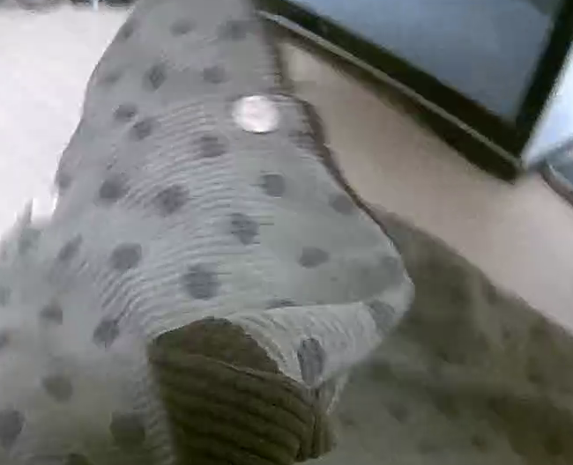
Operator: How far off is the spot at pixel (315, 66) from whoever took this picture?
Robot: approximately 512 mm
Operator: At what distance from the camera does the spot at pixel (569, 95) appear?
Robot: approximately 444 mm
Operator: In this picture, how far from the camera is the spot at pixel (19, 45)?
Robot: approximately 445 mm
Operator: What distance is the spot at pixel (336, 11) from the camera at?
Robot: approximately 509 mm
